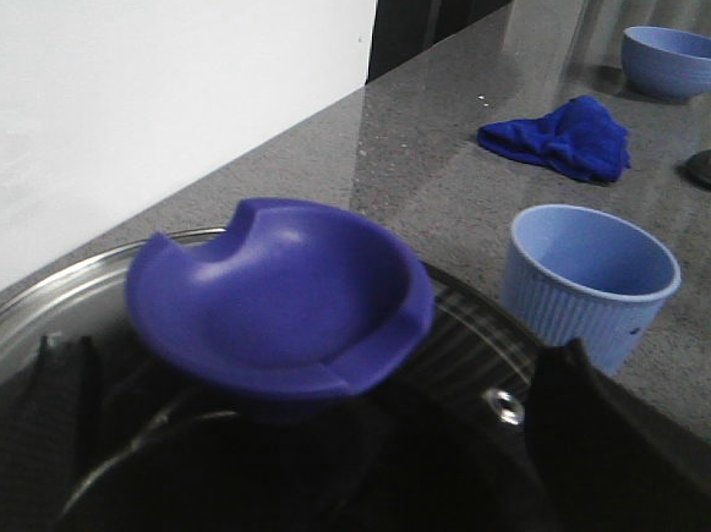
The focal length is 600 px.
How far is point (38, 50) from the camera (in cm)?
35.7
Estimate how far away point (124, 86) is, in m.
0.426
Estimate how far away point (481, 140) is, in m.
0.669
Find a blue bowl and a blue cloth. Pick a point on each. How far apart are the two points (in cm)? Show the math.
Blue bowl: at (290, 312), depth ≈ 13.2 cm
Blue cloth: at (579, 141), depth ≈ 63.2 cm
Gap across the image ≈ 29.3 cm
Depth gap = 63.2 − 13.2 = 50.0 cm
Distance = √(gap across the image² + depth gap²) = √(29.3² + 50.0²) = 58.0 cm
